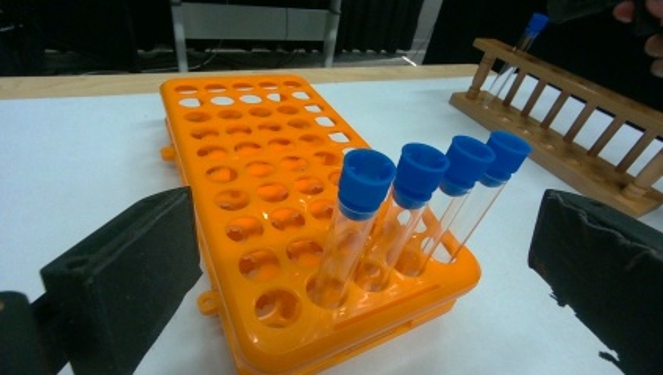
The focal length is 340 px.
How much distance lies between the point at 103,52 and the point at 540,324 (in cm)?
180.0

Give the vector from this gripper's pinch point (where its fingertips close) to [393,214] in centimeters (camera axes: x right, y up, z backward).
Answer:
(1.4, -0.3, -1.5)

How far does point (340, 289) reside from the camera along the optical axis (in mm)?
136

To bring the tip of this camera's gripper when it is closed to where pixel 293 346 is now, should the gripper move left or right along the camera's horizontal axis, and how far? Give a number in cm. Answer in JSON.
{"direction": "left", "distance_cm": 2.4}

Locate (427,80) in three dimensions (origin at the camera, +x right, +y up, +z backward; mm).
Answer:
(145, 163, -512)

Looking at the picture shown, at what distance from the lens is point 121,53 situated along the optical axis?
142.1cm

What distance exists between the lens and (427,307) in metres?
0.16

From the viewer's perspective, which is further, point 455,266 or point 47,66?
point 47,66

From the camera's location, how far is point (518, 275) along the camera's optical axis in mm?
239

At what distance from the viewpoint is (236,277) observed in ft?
0.47

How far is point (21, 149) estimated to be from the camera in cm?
25.3

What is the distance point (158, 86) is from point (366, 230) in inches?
15.05

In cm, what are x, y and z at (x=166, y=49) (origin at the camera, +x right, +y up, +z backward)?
(-96.4, 81.3, -196.9)

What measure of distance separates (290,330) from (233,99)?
0.20 m

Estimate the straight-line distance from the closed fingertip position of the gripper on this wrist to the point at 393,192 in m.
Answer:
0.02

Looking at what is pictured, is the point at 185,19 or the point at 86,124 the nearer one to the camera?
the point at 86,124

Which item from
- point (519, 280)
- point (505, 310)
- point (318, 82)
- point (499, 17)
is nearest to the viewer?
point (505, 310)

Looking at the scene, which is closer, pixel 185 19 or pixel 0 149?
pixel 0 149

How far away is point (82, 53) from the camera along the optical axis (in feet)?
4.98

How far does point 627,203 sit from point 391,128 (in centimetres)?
22.9

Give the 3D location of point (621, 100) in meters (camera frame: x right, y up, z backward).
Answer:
(0.266, 0.081, -0.309)

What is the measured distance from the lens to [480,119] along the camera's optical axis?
420mm

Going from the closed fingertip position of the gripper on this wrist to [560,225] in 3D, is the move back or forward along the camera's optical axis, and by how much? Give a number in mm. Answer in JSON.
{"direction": "back", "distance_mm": 36}

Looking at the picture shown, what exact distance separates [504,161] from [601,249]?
2.77 inches

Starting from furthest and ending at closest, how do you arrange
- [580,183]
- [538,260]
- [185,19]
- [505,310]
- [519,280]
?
1. [185,19]
2. [580,183]
3. [519,280]
4. [505,310]
5. [538,260]

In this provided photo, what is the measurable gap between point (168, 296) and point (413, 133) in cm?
33.8

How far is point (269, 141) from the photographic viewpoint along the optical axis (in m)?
0.23
